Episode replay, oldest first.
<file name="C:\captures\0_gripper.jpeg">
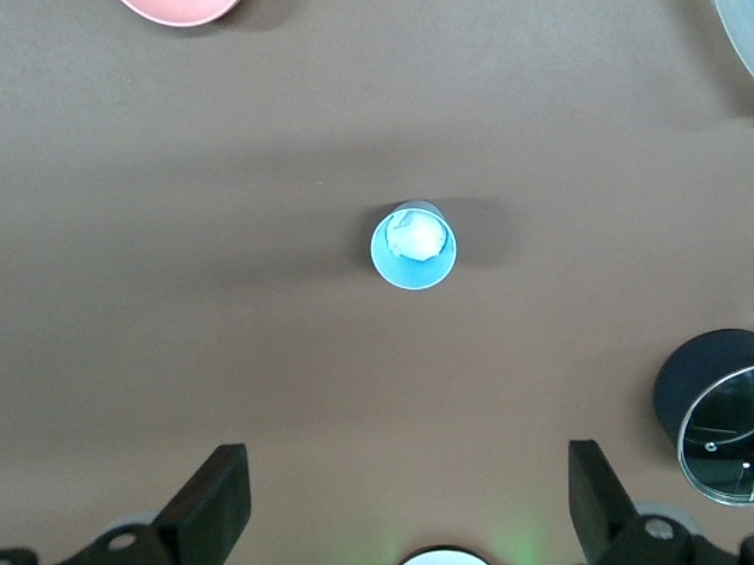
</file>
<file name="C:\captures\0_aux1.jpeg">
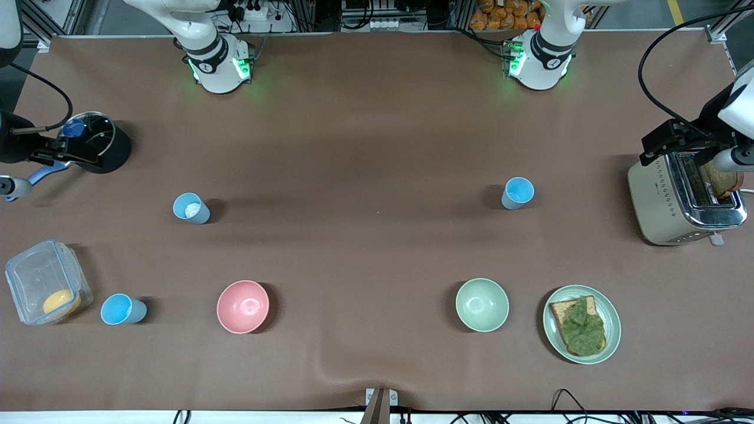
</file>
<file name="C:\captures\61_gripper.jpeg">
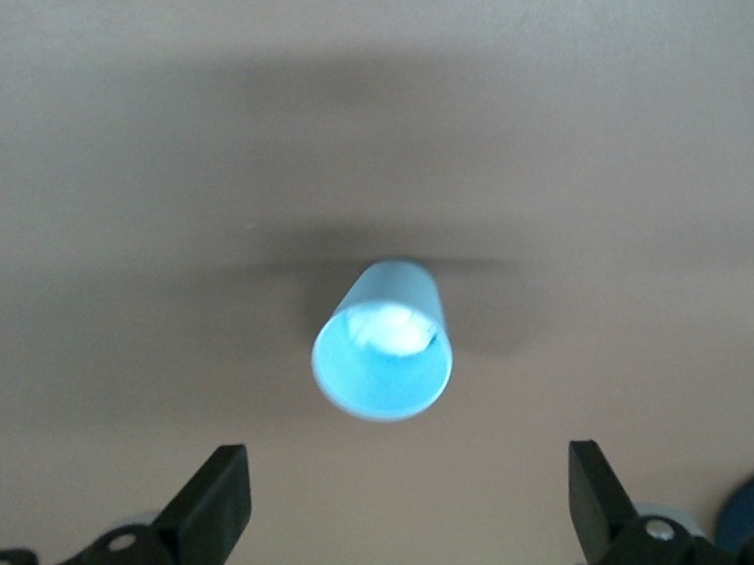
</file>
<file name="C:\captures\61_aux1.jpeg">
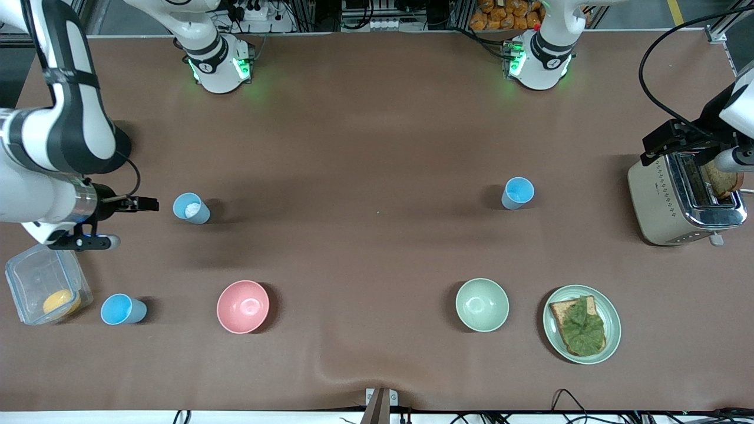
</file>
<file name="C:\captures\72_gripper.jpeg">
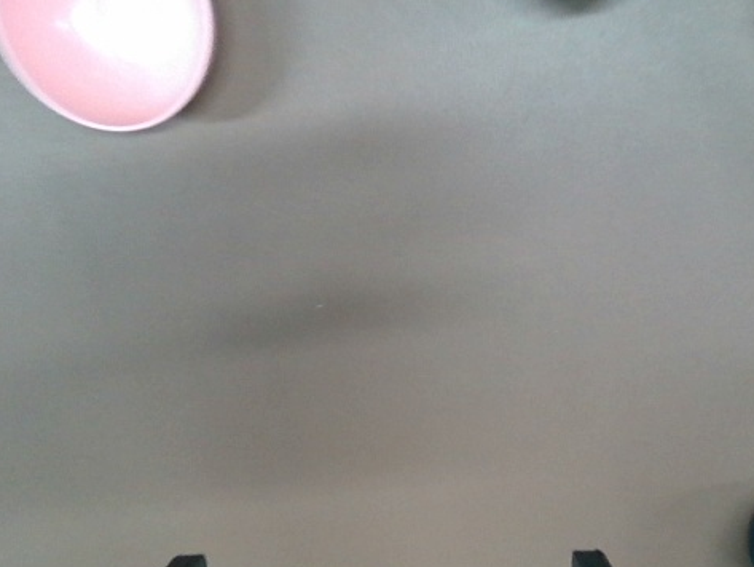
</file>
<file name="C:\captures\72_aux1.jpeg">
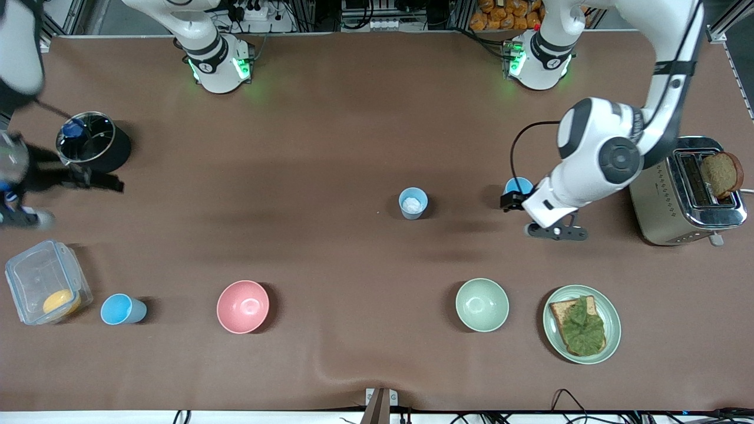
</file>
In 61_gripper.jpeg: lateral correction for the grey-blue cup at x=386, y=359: Left
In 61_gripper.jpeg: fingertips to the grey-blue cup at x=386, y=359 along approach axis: 19 cm
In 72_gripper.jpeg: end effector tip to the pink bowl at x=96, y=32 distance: 42 cm
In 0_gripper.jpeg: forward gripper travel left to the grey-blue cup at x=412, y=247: 39 cm
